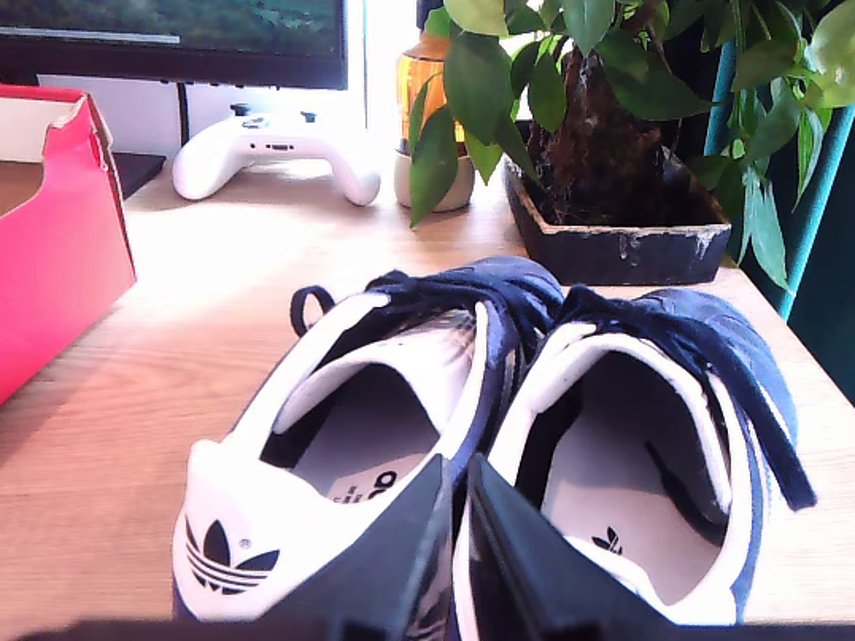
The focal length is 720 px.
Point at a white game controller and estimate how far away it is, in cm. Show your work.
Position in the image: (272, 153)
Edge pixels: (180, 151), (373, 157)
Span in the image = sqrt((373 - 180)**2 + (157 - 151)**2) = 193 px
Physical span ~ 14.6 cm
Depth = focal length * physical span / span in the image = 720 * 14.6 / 193 = 54.5 cm
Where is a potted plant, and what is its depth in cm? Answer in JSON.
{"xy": [614, 129], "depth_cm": 45.8}
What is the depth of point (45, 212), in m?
0.333
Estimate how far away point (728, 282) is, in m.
0.468
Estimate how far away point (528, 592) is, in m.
0.084
